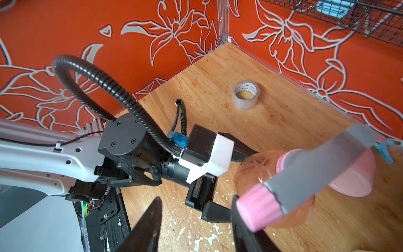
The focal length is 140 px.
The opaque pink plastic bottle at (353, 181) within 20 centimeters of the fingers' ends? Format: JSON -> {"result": false}
